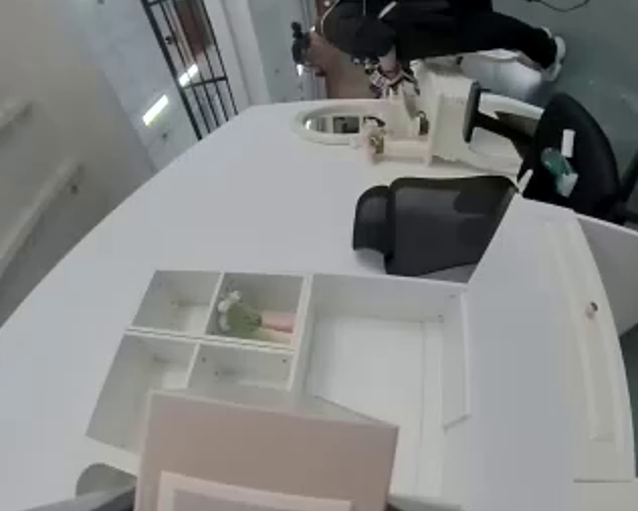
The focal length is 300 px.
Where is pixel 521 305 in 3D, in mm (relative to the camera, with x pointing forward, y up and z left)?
(662, -90, -469)

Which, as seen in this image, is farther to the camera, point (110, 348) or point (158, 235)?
point (158, 235)

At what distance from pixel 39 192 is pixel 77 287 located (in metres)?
4.124

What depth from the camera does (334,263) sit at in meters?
1.403

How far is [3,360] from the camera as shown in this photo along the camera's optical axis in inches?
45.64

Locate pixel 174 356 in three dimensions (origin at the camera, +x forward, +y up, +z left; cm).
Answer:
(104.2, -37.3, 55.7)

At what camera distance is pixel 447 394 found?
3.101 ft

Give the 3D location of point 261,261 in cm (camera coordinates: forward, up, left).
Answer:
(144.3, -2.3, 26.9)

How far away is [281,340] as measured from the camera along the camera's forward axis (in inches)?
41.96

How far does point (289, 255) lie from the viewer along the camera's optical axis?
1.455m

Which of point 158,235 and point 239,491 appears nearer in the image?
point 239,491

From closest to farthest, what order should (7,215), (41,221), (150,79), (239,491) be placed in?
(239,491), (7,215), (41,221), (150,79)

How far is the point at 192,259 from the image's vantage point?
1.498 metres

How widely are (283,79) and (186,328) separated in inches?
171.10

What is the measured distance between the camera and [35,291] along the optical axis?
4.955ft

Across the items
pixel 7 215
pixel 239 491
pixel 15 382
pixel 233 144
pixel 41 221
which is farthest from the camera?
pixel 41 221

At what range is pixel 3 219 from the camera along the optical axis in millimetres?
3257

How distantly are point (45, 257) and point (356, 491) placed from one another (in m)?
5.642

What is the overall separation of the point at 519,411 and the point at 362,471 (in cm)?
69.2

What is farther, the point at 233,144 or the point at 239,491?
the point at 233,144

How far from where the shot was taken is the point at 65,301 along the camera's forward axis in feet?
4.621

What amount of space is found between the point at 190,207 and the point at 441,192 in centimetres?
137.3

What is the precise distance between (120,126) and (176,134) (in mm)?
1021
